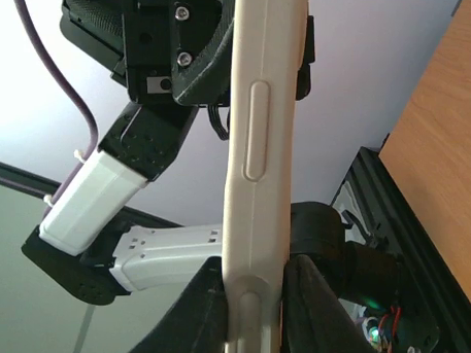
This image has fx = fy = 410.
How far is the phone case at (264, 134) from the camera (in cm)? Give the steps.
Physical size ≈ 1.2 cm
Edge pixels: (230, 132), (292, 136)
Apparent size = √((292 − 230)² + (136 − 132)²) = 62 px
Distance from the camera = focal length × physical size / apparent size = 410 × 1.2 / 62 = 7.9 cm
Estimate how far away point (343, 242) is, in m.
0.42
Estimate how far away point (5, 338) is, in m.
0.99
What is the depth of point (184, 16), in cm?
19.1
